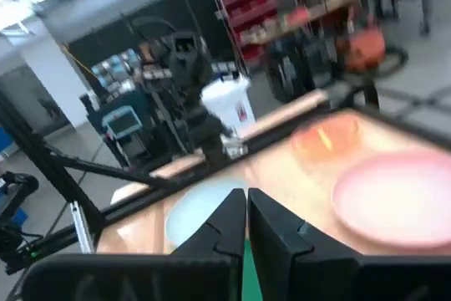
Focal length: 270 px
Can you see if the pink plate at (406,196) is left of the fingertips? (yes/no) no
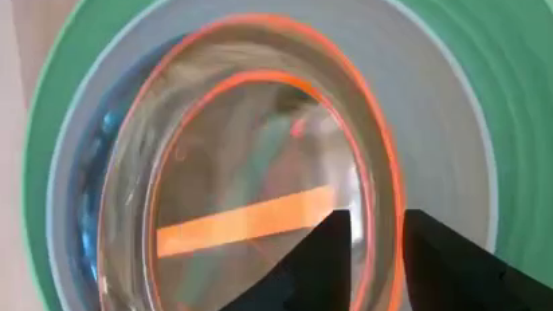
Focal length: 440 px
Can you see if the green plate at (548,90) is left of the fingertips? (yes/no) no
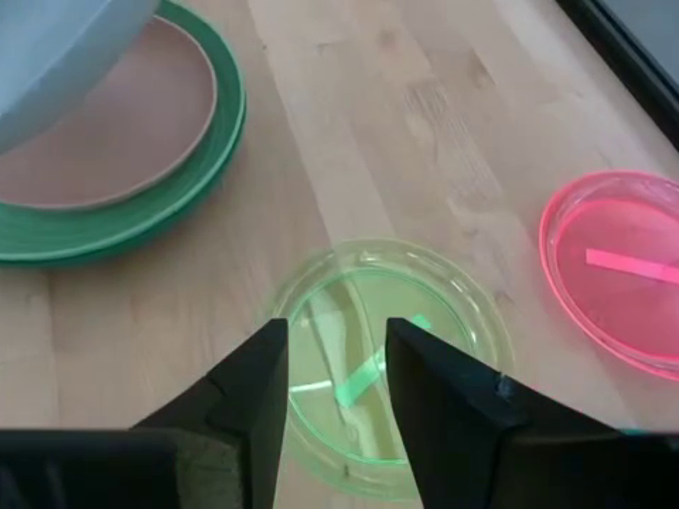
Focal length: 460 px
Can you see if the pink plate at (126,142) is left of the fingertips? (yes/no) yes
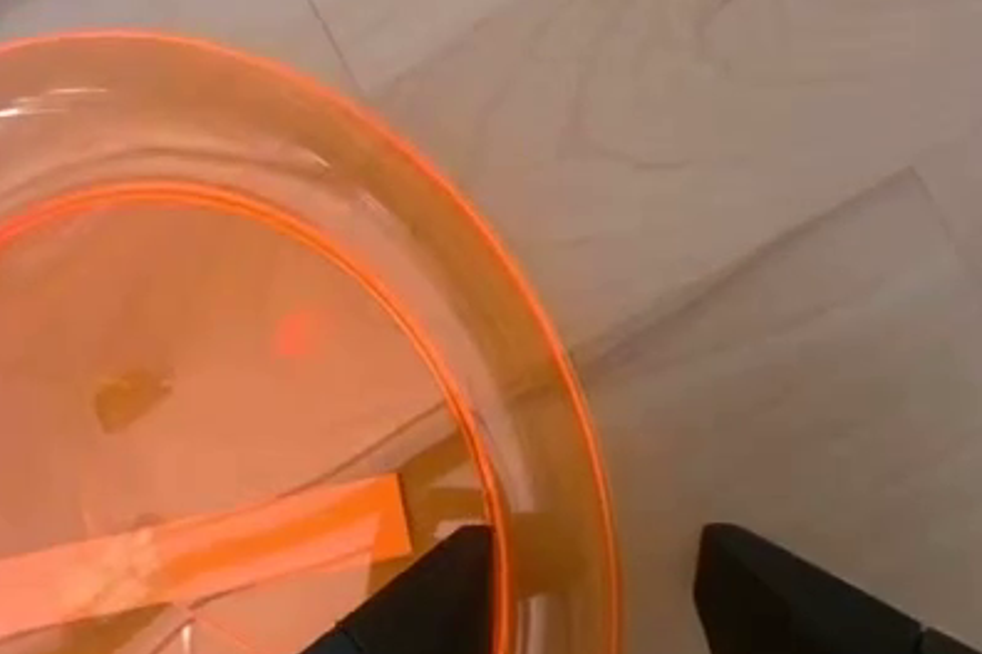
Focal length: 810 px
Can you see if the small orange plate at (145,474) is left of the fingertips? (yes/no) yes
